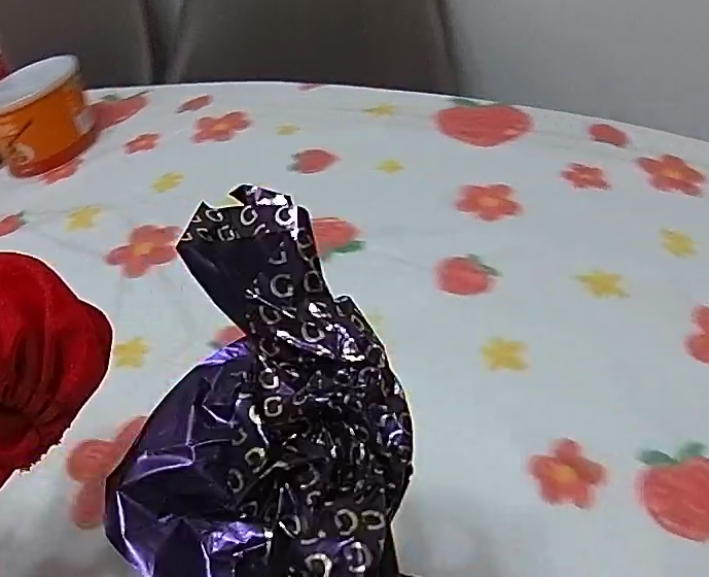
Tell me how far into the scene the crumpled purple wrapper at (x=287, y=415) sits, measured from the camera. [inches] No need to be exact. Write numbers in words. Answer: Four inches.
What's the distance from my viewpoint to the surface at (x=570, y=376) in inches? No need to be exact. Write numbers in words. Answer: Twelve inches.
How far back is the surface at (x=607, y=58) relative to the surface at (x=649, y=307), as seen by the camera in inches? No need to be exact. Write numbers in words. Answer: Twenty-three inches.
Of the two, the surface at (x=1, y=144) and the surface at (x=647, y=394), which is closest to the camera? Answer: The surface at (x=647, y=394).
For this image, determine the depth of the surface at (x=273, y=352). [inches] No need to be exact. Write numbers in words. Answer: Four inches.
